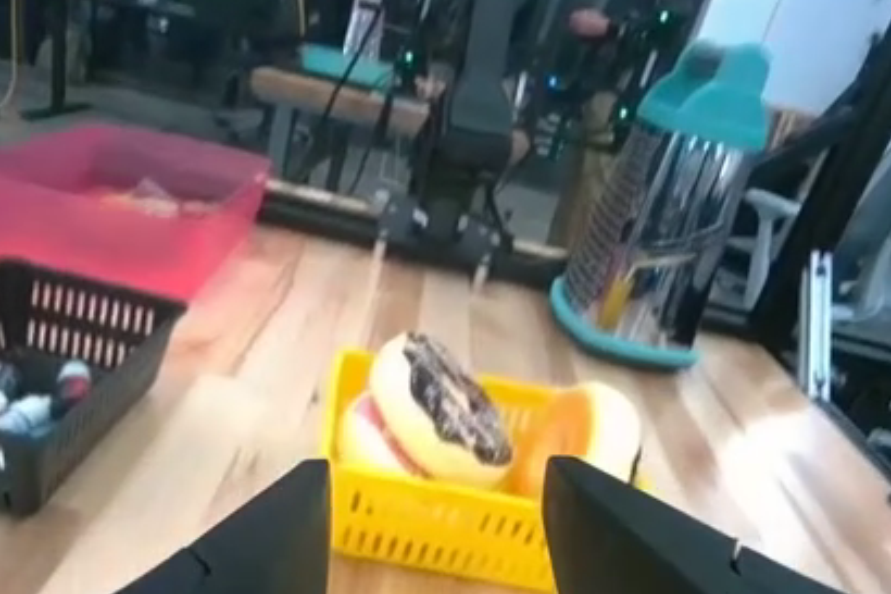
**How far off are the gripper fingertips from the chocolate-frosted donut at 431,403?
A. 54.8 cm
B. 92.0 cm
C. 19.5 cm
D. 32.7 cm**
C

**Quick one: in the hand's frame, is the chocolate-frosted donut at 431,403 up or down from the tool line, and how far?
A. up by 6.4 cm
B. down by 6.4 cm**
B

